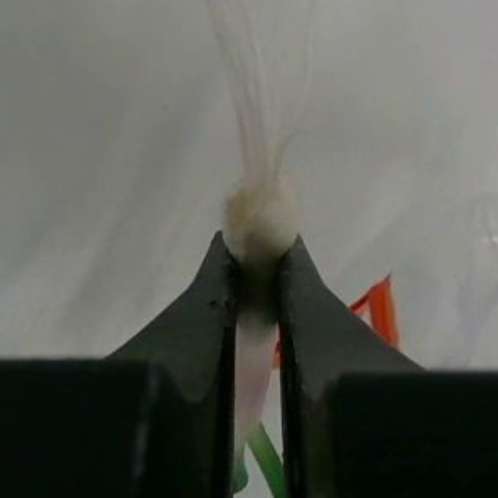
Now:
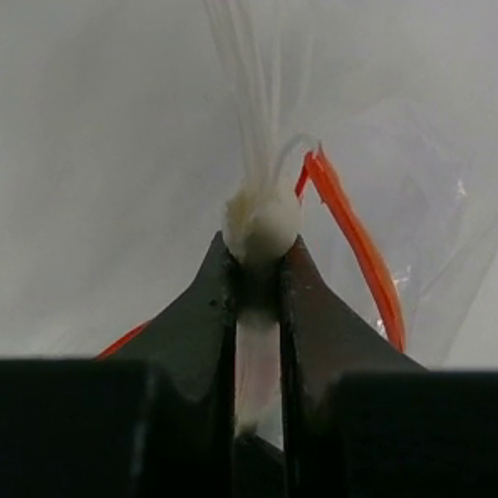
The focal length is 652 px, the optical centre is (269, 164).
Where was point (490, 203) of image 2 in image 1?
[481, 123]
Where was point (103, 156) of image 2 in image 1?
[81, 201]
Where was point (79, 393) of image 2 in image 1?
on the gripper
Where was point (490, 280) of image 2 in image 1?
[496, 198]
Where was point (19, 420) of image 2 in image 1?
on the gripper
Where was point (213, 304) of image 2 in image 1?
on the gripper
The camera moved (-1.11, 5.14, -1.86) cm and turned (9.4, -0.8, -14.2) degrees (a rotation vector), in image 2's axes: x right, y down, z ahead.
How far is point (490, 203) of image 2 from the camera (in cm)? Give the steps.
Same point in image 1: (481, 123)
Lens distortion: small
Without the rotation = (481, 123) rotated by (-9.4, 0.8, 14.2) degrees = (483, 285)
Shift in y = 285 - 203 = 82 px
Pixels from centre = 285 - 164 = 121 px
Depth = (focal length × move down - pixels from centre × move ahead) / shift = (652 × 5.14 - 121 × (-1.86)) / 82 = (3351.28 - (-225.06)) / 82 = 3576.34 / 82 = 43.6 cm
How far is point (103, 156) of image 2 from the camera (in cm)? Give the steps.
Same point in image 1: (81, 201)
Lens distortion: small
Without the rotation = (81, 201) rotated by (-9.4, 0.8, 14.2) degrees = (71, 261)
Shift in y = 261 - 156 = 105 px
Pixels from centre = 261 - 164 = 97 px
Depth = (focal length × move down - pixels from centre × move ahead) / shift = (652 × 5.14 - 97 × (-1.86)) / 105 = (3351.28 - (-180.42)) / 105 = 3531.7 / 105 = 33.6 cm
